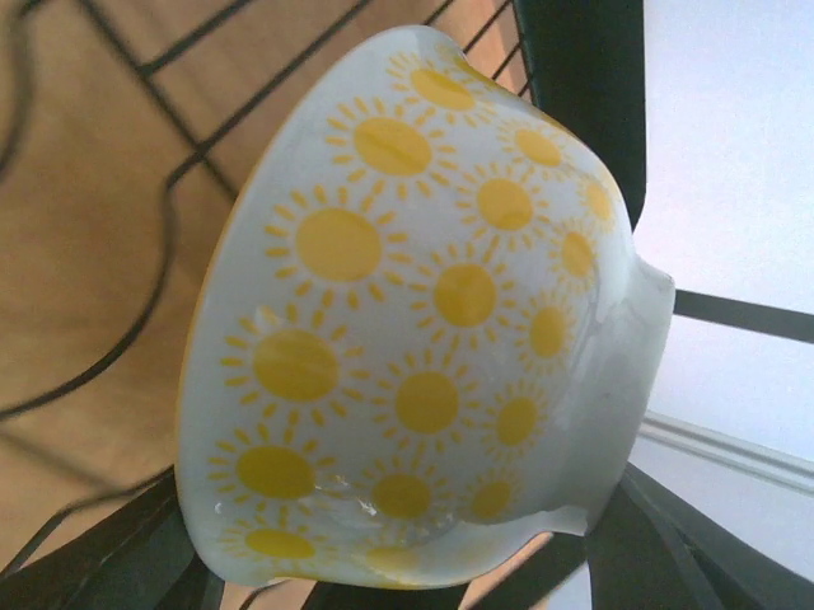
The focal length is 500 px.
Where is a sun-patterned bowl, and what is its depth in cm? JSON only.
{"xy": [407, 331], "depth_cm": 6.4}
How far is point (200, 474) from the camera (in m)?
0.067
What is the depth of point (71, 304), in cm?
9.8
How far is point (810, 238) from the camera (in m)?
0.322
